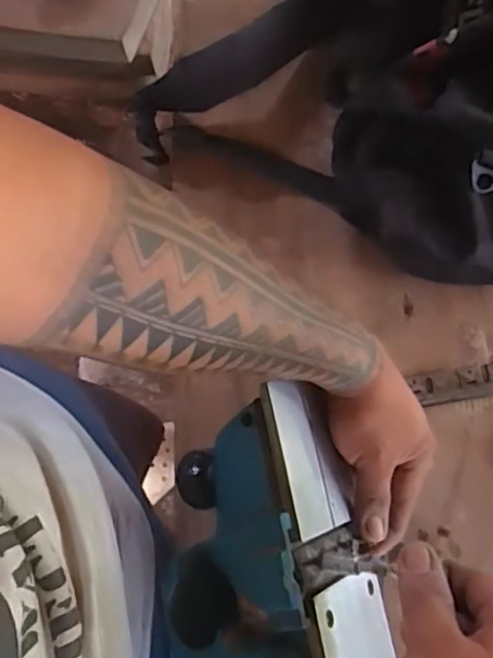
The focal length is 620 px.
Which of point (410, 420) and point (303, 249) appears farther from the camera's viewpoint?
point (303, 249)

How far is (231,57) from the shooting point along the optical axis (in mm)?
580

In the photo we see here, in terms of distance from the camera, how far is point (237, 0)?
595 mm

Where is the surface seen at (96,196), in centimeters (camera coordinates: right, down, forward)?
(-6.6, -5.9, 27.6)

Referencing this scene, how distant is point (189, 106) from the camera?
0.61 m

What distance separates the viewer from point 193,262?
313 millimetres

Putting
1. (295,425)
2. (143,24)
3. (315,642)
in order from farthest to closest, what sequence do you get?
(143,24)
(295,425)
(315,642)

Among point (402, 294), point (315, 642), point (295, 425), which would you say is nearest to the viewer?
point (315, 642)

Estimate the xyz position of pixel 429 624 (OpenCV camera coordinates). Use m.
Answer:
(0.089, 0.142, 0.299)

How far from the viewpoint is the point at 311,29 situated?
0.59m

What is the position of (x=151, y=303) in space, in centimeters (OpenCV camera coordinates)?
(-4.7, -1.3, 30.9)

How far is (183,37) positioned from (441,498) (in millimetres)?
506

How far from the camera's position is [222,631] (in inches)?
15.13

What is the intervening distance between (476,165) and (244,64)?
242 mm

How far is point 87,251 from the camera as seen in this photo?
0.28 meters

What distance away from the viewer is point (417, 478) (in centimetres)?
45.9

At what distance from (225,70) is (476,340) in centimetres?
34.5

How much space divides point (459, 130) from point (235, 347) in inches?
10.97

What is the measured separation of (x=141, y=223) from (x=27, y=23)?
3.435 ft

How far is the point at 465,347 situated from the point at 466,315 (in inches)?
1.17

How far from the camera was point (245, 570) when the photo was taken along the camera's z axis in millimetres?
391

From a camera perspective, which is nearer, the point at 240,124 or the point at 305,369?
the point at 305,369

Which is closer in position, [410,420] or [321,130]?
[410,420]
